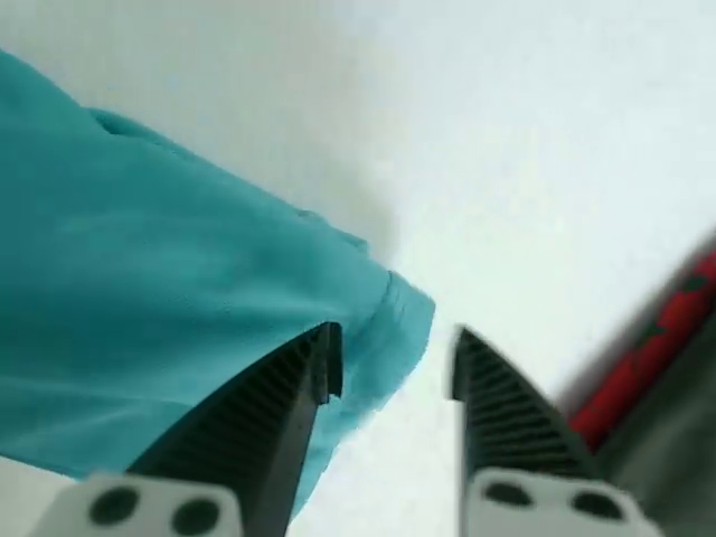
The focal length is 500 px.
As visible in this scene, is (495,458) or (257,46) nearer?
(495,458)

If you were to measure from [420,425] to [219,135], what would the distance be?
0.447 ft

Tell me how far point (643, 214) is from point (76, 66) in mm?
207

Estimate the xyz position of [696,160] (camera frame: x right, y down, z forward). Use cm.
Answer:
(12.2, -4.1, 19.0)

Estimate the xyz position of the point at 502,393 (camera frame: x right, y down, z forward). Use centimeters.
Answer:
(2.7, 2.5, 10.2)

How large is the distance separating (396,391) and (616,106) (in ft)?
0.441

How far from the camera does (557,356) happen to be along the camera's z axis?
205 mm

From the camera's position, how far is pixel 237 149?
0.176m

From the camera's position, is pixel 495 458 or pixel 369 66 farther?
pixel 369 66

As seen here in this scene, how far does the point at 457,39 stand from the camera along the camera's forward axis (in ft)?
0.566

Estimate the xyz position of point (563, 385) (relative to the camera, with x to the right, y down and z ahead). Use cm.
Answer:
(8.0, 4.8, 20.8)

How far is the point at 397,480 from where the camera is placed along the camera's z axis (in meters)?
0.213

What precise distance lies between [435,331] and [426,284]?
0.020m

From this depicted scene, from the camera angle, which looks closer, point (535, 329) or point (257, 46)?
point (257, 46)

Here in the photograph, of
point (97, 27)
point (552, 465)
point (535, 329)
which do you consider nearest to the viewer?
point (552, 465)

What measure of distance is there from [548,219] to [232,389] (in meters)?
0.136

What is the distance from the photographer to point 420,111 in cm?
17.7

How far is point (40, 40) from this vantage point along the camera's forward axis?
0.534ft

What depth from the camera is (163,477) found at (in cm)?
8.0

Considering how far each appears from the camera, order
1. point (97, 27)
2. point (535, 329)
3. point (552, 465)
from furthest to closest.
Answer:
1. point (535, 329)
2. point (97, 27)
3. point (552, 465)

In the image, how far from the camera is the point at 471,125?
18.0 centimetres

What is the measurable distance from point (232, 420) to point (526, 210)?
0.136 metres

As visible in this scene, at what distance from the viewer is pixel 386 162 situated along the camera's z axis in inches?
7.12
